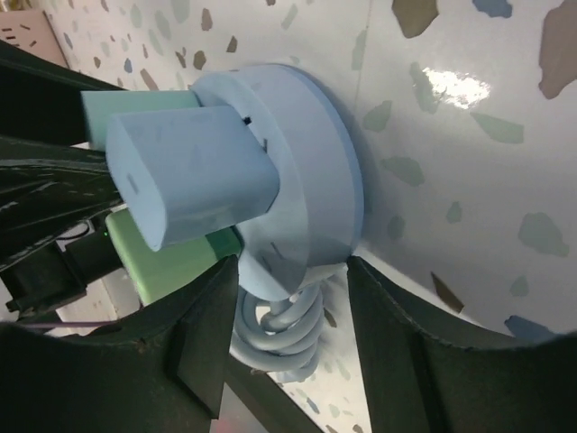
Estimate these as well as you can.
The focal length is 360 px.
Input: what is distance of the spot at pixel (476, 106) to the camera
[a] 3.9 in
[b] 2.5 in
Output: [a] 3.9 in
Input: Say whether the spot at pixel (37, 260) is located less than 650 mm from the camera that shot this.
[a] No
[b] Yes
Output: [b] Yes
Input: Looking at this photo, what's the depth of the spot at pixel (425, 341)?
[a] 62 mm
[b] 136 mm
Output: [a] 62 mm
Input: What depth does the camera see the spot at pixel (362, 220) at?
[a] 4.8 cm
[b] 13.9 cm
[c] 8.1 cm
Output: [b] 13.9 cm
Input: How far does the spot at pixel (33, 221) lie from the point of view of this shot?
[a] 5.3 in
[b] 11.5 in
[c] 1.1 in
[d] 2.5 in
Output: [a] 5.3 in
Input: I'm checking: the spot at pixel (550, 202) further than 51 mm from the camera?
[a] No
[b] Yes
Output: [b] Yes
